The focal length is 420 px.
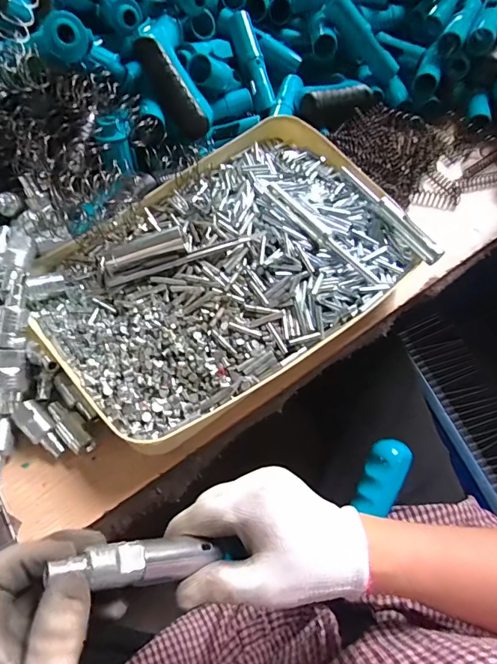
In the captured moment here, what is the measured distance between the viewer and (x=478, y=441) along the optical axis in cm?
67.5

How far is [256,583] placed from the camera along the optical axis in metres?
0.256

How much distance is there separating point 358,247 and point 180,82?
0.845 feet

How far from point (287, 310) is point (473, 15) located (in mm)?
552

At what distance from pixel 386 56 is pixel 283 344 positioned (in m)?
0.477

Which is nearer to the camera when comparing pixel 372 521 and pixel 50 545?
pixel 50 545

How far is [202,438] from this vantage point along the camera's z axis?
35.2 centimetres

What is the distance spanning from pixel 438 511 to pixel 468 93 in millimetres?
552

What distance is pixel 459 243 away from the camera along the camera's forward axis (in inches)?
18.92

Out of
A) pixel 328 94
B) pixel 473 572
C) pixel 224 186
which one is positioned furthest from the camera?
pixel 328 94

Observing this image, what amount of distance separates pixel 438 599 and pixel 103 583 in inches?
8.67

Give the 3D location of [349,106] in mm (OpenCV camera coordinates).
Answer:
(129, -289, 544)

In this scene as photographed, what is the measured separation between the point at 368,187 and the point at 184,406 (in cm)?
27.9

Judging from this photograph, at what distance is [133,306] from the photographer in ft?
1.154

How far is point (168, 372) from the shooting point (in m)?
0.333

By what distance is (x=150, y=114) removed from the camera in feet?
1.448

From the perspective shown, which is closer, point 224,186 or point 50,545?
point 50,545

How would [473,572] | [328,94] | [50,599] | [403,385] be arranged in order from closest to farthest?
[50,599] < [473,572] < [328,94] < [403,385]

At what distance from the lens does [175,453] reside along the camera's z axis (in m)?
0.344

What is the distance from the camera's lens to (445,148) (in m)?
0.562

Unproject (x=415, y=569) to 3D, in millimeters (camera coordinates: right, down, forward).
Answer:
(113, 160, 286)

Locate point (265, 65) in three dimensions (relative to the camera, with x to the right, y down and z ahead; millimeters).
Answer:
(22, -343, 547)

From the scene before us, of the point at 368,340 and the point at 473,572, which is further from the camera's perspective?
the point at 368,340
